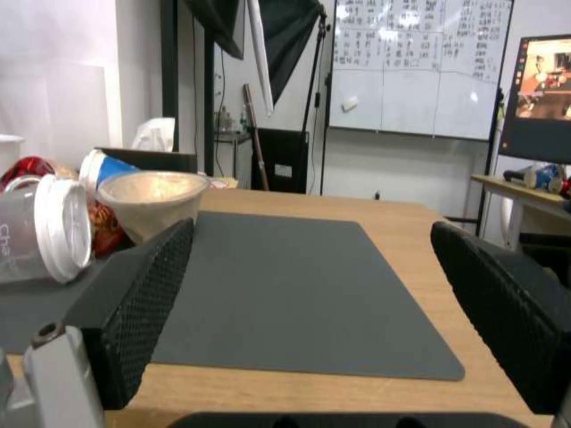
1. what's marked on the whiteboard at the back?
rows of dark handwriting
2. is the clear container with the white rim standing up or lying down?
it's lying on its side.
3. Can you tell how far the spot at (446, 29) is from the camera? Tell me briefly.
2.37 m.
4. delta depth the spot at (473, 172) vs the bare mat located at (297, 298)? Tell me briefly.
by 2.59 m
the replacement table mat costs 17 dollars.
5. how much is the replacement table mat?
it costs 17 dollars.
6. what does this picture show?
a gripper's view of a wooden table with a grey mat on it, some containers bunched up on the left, and a whiteboard and a screen in the background.
